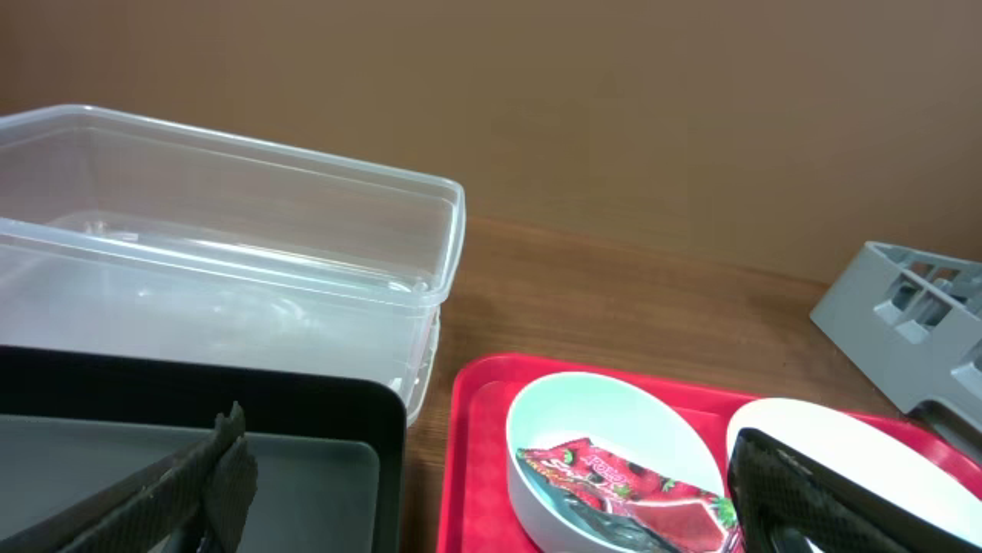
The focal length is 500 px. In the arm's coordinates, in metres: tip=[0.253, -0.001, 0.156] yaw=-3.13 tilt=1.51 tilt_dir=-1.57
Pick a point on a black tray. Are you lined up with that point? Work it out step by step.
Black tray: at (326, 423)
Where the gripper would land, going straight down: below the picture
Gap right in the picture ≈ -0.063 m
Gap up in the picture ≈ 0.143 m
Picture right, in the arm's axes = (cos(yaw), sin(yaw)) = (cos(-3.13), sin(-3.13)) = (-1.000, -0.012)
Picture up, in the arm's axes = (-sin(yaw), cos(yaw)) = (0.012, -1.000)
Move = gap right * picture right + gap up * picture up = -0.063 * (-1.000, -0.012) + 0.143 * (0.012, -1.000) = (0.065, -0.142) m
Target = tip + move = (0.253, -0.001) + (0.065, -0.142) = (0.318, -0.143) m
Distance to move = sqrt(0.065^2 + (-0.142)^2) = 0.156 m
Lined up (within 0.02 m)? 0.156 >= 0.02, so no
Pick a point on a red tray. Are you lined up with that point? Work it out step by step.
Red tray: at (479, 523)
Where the gripper would land, going straight down: below the picture
Gap right in the picture ≈ 0.031 m
Gap up in the picture ≈ 0.101 m
Picture right, in the arm's axes = (cos(yaw), sin(yaw)) = (cos(-3.13), sin(-3.13)) = (-1.000, -0.012)
Picture up, in the arm's axes = (-sin(yaw), cos(yaw)) = (0.012, -1.000)
Move = gap right * picture right + gap up * picture up = 0.031 * (-1.000, -0.012) + 0.101 * (0.012, -1.000) = (-0.030, -0.101) m
Target = tip + move = (0.253, -0.001) + (-0.030, -0.101) = (0.223, -0.102) m
Distance to move = sqrt((-0.030)^2 + (-0.101)^2) = 0.105 m
Lined up (within 0.02 m)? 0.105 >= 0.02, so no
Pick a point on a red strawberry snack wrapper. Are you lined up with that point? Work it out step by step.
Red strawberry snack wrapper: at (642, 509)
Where the gripper would land, going straight down: below the picture
Gap right in the picture ≈ 0.108 m
Gap up in the picture ≈ 0.096 m
Picture right, in the arm's axes = (cos(yaw), sin(yaw)) = (cos(-3.13), sin(-3.13)) = (-1.000, -0.012)
Picture up, in the arm's axes = (-sin(yaw), cos(yaw)) = (0.012, -1.000)
Move = gap right * picture right + gap up * picture up = 0.108 * (-1.000, -0.012) + 0.096 * (0.012, -1.000) = (-0.107, -0.097) m
Target = tip + move = (0.253, -0.001) + (-0.107, -0.097) = (0.146, -0.098) m
Distance to move = sqrt((-0.107)^2 + (-0.097)^2) = 0.144 m
Lined up (within 0.02 m)? 0.144 >= 0.02, so no
